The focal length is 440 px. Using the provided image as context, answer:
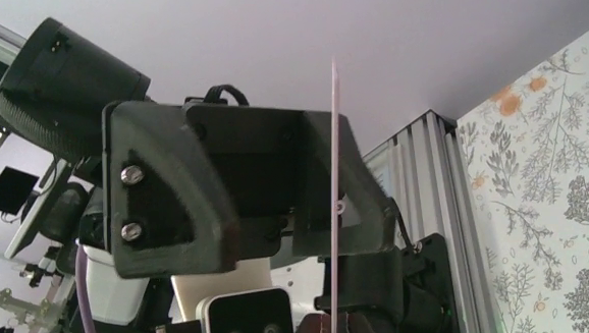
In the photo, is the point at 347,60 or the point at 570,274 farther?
the point at 347,60

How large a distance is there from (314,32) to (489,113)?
0.248 meters

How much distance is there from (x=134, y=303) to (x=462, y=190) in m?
0.395

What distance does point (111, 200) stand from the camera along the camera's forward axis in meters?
0.163

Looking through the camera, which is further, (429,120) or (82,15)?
(429,120)

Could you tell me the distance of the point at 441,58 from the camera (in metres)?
0.575

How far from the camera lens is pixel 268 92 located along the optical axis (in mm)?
647

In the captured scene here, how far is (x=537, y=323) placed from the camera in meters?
0.374

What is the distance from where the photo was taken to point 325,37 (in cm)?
56.9

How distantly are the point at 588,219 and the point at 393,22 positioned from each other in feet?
1.041

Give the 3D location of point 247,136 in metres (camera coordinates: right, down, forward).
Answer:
(-0.020, -0.012, 0.190)

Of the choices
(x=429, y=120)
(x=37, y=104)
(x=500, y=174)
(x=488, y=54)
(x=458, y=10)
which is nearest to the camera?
(x=37, y=104)

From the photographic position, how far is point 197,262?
122 millimetres

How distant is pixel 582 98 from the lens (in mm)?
440

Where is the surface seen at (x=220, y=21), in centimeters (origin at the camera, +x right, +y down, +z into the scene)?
(-9.2, -18.2, 56.6)

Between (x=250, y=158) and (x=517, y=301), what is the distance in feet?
1.114

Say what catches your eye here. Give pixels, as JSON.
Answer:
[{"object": "card", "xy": [333, 186]}]

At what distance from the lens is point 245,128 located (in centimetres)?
18.9
